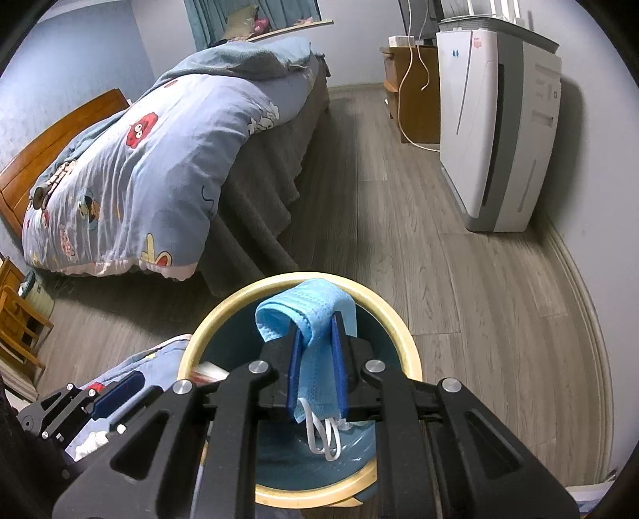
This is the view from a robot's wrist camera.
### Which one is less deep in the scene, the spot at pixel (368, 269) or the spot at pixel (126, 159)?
the spot at pixel (126, 159)

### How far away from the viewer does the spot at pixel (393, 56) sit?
around 76.7 centimetres

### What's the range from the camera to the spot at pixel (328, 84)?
around 226.3 centimetres

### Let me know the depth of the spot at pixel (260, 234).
around 44.0 centimetres

